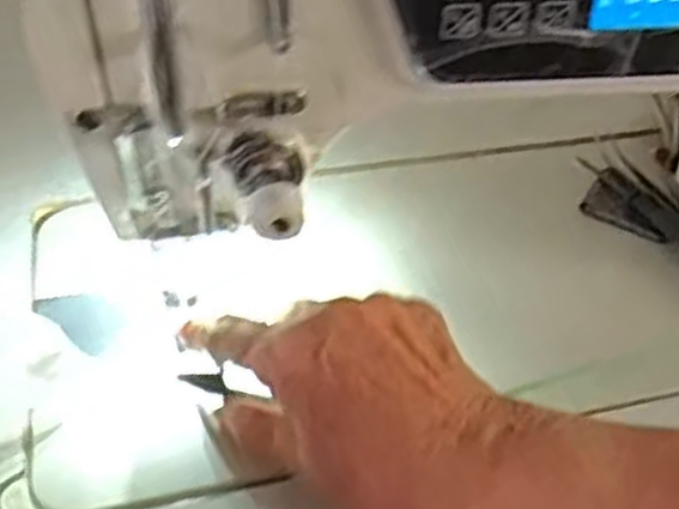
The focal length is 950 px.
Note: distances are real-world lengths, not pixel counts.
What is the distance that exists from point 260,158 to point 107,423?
0.140m

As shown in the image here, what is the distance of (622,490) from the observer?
298 mm

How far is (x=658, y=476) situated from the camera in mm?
299

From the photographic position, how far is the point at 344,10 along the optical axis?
29.4cm

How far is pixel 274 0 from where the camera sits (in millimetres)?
284

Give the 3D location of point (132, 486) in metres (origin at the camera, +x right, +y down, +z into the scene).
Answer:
(-0.074, 0.086, 0.375)

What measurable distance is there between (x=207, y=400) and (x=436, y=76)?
169 millimetres

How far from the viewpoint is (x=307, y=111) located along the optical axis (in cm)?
32.2

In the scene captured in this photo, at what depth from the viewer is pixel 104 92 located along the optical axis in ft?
0.999

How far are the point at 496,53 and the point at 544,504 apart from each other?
148 millimetres

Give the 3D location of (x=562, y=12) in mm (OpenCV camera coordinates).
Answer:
(72, -78, 298)

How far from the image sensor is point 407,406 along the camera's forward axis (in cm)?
32.8

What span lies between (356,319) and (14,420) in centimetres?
14.9

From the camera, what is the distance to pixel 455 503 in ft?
1.034

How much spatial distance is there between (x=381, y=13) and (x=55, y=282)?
22.5 cm

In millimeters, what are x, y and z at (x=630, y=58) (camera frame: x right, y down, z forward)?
(100, -67, 313)

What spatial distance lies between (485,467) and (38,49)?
189 millimetres

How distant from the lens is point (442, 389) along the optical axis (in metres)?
0.334
